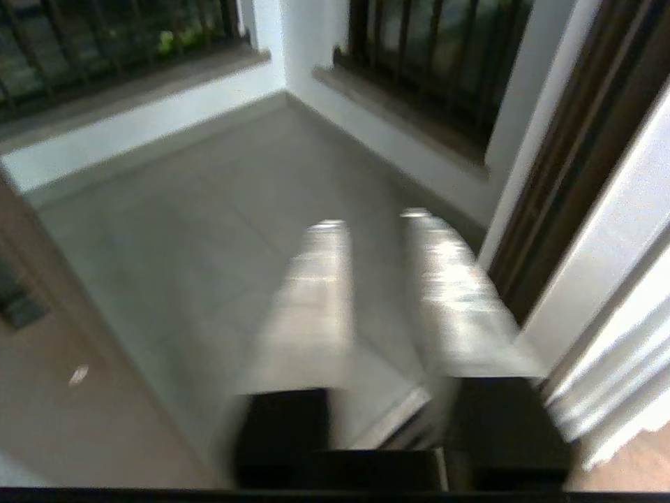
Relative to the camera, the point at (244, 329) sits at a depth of 1.5 meters.
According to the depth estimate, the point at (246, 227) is 1.8 meters from the camera.
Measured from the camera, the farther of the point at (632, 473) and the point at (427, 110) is the point at (427, 110).
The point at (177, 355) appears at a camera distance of 1.4 meters.
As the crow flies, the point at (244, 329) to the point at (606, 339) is 1.0 meters.
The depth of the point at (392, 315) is 1.5 meters.
